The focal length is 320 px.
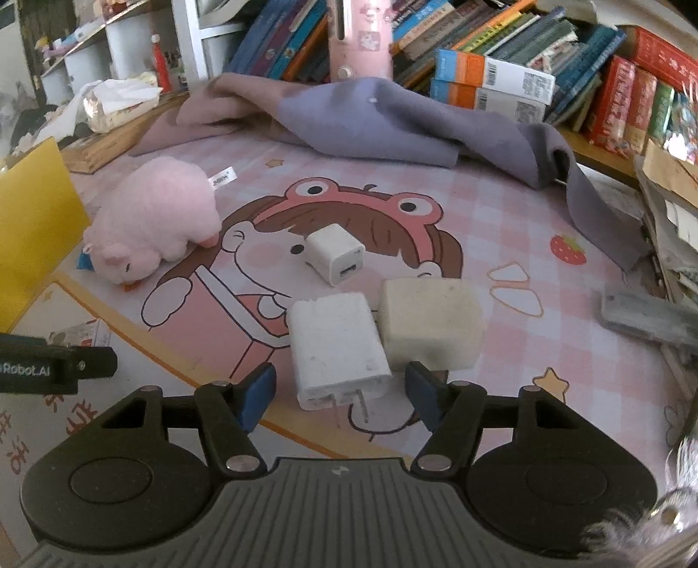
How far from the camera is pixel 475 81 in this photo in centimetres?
29.9

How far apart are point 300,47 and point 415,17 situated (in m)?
0.197

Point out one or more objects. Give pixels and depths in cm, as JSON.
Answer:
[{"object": "beige block", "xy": [432, 322], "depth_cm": 15.2}, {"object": "pink bottle", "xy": [359, 39], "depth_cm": 30.6}, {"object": "white plug charger", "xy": [337, 344], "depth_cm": 14.9}, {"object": "purple-grey cloth", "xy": [393, 127], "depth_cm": 30.0}, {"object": "small white cube charger", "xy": [337, 255], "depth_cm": 19.4}]

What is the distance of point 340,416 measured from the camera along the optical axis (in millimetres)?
151

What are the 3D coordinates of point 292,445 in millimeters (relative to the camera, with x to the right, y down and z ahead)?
(-22, 73, 141)

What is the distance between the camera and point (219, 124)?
403 millimetres

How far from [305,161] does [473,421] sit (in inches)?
12.41

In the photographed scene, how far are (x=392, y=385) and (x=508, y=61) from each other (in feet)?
1.261

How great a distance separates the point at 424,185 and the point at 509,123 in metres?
0.127

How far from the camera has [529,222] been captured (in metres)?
0.249

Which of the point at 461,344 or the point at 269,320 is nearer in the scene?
the point at 461,344

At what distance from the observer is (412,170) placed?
30.8 cm

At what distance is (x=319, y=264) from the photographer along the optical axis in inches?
8.15

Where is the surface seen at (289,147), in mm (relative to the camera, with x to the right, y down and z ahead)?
(-58, -171, 358)

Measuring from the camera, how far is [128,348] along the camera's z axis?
0.586 feet

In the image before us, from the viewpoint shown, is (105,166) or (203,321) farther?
(105,166)

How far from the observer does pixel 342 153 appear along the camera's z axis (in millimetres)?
322

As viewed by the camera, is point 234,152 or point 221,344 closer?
point 221,344
